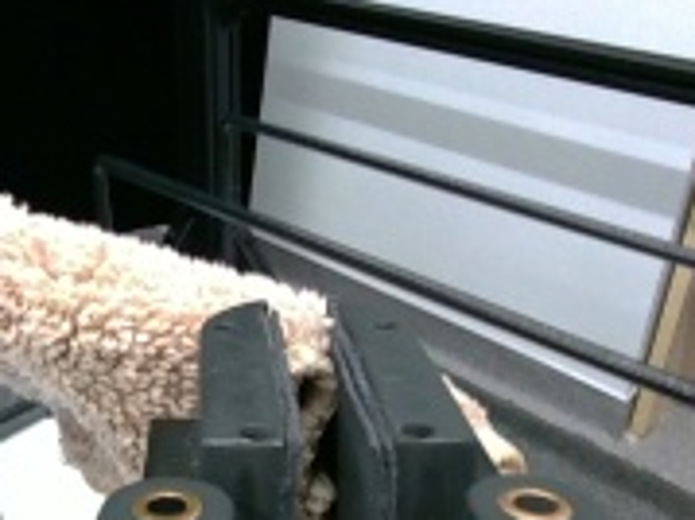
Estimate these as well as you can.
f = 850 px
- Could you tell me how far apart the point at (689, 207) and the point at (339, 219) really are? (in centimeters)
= 66.4
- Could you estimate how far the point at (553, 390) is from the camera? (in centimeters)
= 158.6
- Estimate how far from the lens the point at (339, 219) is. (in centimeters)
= 175.6
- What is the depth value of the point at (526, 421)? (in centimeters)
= 155.0
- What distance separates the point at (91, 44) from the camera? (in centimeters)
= 142.4
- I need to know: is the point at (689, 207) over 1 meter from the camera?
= yes
